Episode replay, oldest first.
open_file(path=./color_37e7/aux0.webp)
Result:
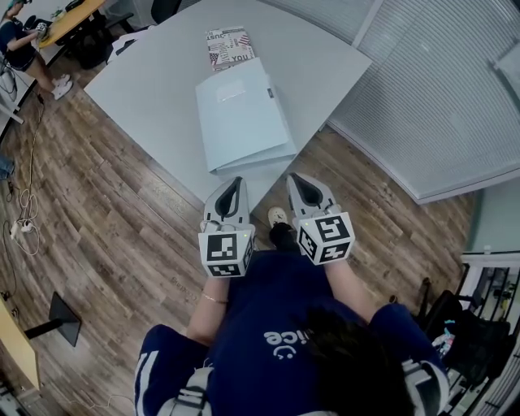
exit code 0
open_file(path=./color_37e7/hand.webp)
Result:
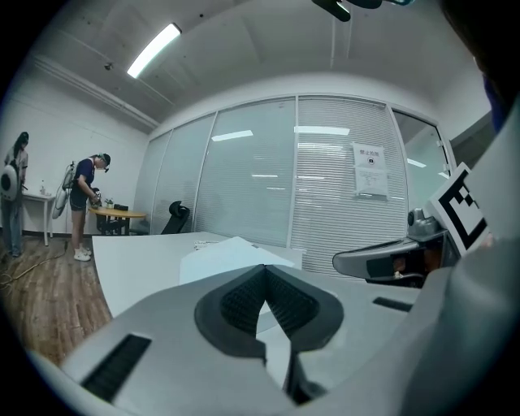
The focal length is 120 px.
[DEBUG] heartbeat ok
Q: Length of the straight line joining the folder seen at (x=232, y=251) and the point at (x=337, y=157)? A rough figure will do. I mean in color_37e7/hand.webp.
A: 112 cm
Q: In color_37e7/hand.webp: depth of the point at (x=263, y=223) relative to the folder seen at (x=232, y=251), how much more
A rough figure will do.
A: 71 cm
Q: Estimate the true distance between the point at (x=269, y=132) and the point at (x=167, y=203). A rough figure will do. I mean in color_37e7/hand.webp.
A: 165 cm
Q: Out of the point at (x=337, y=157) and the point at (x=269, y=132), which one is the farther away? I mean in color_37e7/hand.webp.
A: the point at (x=269, y=132)
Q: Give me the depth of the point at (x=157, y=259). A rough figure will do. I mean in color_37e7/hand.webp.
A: 41 cm
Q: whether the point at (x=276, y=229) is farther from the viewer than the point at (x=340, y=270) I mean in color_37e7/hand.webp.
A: yes
